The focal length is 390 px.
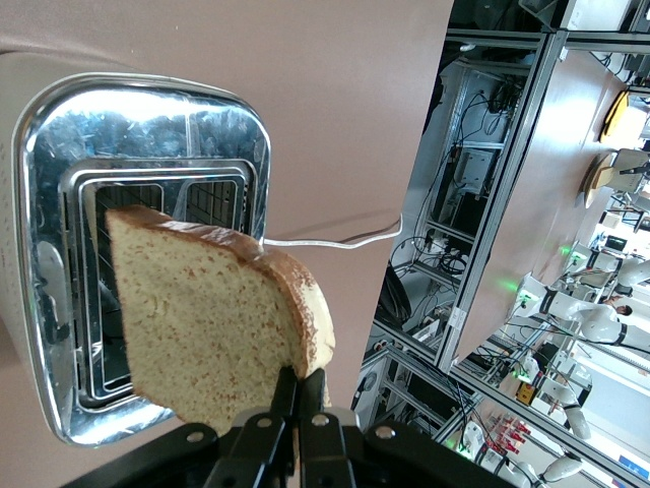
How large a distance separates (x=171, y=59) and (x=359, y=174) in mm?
342

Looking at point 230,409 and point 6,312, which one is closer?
point 230,409

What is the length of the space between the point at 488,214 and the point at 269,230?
946 mm

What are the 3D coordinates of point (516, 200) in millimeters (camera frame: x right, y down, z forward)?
(616, -146, 1276)

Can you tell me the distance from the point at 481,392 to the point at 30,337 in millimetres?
1490

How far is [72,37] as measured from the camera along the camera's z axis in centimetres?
31.5

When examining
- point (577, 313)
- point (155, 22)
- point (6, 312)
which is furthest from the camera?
point (577, 313)

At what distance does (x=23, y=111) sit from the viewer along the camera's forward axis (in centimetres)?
17.7

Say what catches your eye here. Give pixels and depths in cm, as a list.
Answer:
- bread (203, 325): 17.9 cm
- toaster (142, 122): 20.5 cm

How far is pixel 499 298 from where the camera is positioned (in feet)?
5.236

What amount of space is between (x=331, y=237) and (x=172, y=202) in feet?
1.420

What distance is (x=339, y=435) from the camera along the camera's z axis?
110 mm

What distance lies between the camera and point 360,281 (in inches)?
30.40

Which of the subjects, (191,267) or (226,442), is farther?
(191,267)

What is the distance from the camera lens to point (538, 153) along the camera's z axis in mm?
1261

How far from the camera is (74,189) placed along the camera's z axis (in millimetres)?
194

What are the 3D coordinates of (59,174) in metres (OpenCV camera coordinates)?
(-0.129, -0.034, 0.187)

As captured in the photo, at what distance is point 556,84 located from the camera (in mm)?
1145
